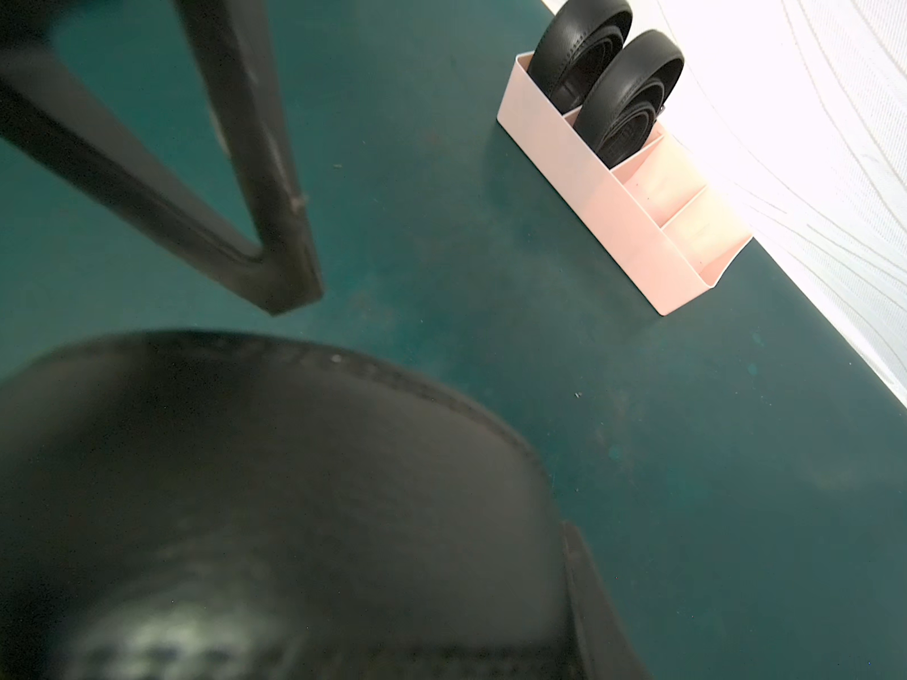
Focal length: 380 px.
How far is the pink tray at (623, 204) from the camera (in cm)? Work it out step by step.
Real size ~ 14.0 cm
Edge pixels: (572, 207), (664, 130)
Apparent size = sqrt((664 - 572)**2 + (207 - 130)**2) = 120 px
Distance = focal length * real size / apparent size = 380 * 14.0 / 120 = 44.3 cm
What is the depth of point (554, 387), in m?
0.365
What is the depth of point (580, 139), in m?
0.404
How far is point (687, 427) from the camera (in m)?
0.406
